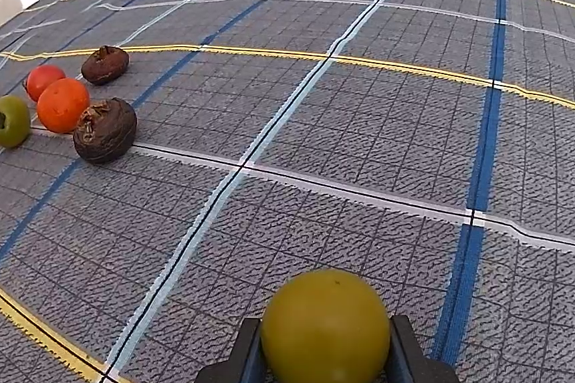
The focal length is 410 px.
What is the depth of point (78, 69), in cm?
30.1
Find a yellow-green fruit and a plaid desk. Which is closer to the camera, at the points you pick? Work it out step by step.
Yellow-green fruit: pixel (324, 336), depth ~ 9.4 cm
Plaid desk: pixel (560, 145), depth ~ 18.2 cm
Comparison: 9.4 < 18.2
Closer to the camera: yellow-green fruit
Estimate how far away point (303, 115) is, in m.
0.211
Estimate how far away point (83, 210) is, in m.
0.183
